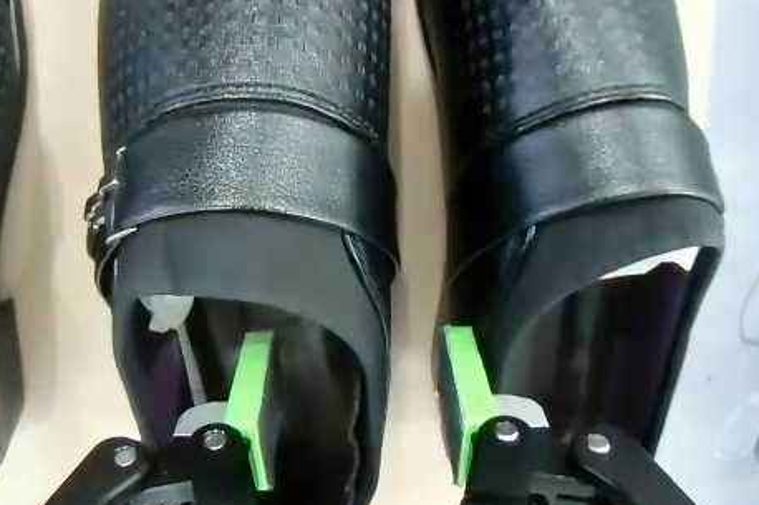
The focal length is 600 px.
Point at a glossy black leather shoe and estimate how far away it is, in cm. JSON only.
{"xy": [241, 211], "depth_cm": 11.8}
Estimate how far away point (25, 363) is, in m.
0.222
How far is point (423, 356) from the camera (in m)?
0.236
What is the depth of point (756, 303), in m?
1.358
